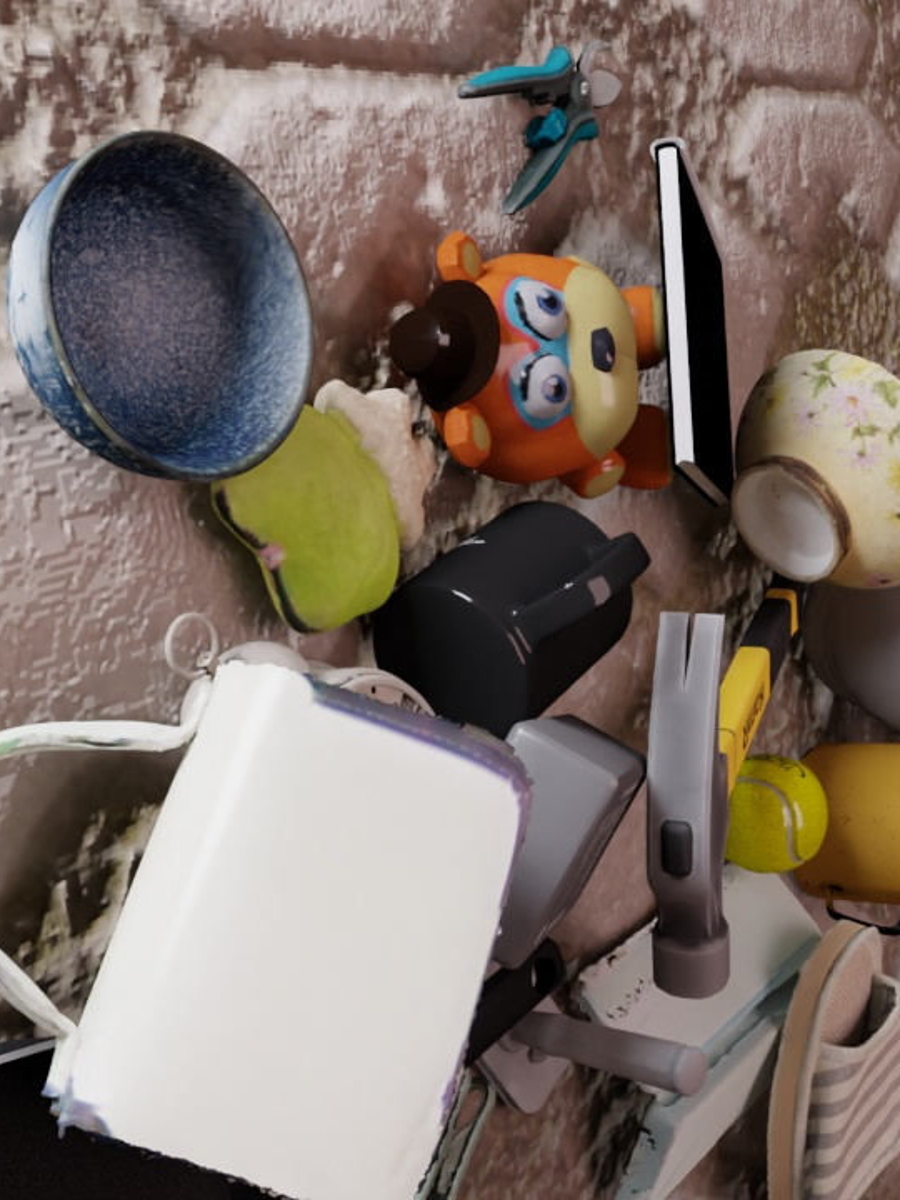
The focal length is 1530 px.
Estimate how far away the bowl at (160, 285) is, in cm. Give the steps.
Endpoints: (160, 132), (160, 478)
Real span ~ 11.7 cm
Apparent span = 478 - 132 = 346 px
Distance = focal length * real span / apparent span = 1530 * 11.7 / 346 = 51.7 cm
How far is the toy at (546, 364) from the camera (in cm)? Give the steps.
Endpoints: (387, 352), (665, 352)
Real span ~ 12.4 cm
Apparent span = 665 - 387 = 278 px
Distance = focal length * real span / apparent span = 1530 * 12.4 / 278 = 68.2 cm
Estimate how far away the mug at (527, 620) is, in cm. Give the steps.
Endpoints: (436, 713), (630, 532)
Real span ~ 11.1 cm
Apparent span = sqrt((630 - 436)**2 + (713 - 532)**2) = 265 px
Distance = focal length * real span / apparent span = 1530 * 11.1 / 265 = 64.1 cm
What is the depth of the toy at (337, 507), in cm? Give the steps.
Endpoints: (266, 587), (430, 440)
Real span ~ 8.8 cm
Apparent span = sqrt((430 - 266)**2 + (587 - 440)**2) = 220 px
Distance = focal length * real span / apparent span = 1530 * 8.8 / 220 = 61.2 cm
